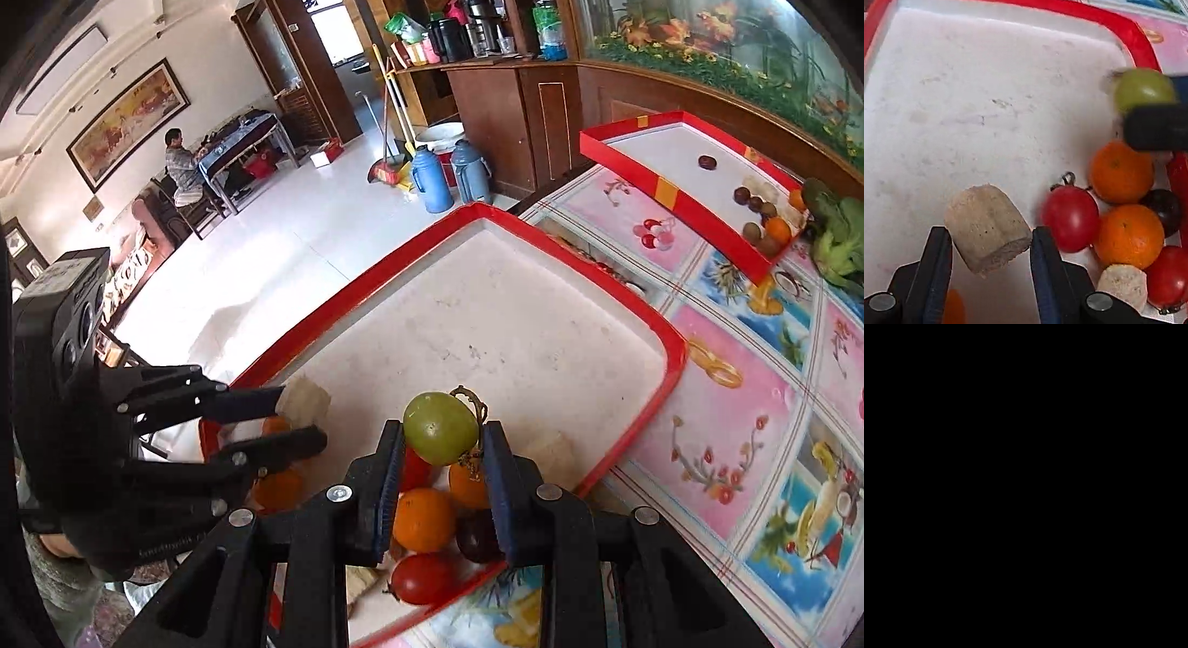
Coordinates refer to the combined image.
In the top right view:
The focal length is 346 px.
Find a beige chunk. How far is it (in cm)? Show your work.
Position in the image: (987, 237)
Endpoints: (963, 190), (1008, 263)
Apparent size = sqrt((1008 - 963)^2 + (263 - 190)^2) = 86 px
Physical size ≈ 2.9 cm
Distance from the camera = focal length * physical size / apparent size = 346 * 2.9 / 86 = 11.7 cm
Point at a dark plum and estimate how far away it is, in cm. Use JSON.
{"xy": [1164, 211], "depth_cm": 16.8}
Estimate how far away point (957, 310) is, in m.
0.131
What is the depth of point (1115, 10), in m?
0.309
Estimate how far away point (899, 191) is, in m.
0.174
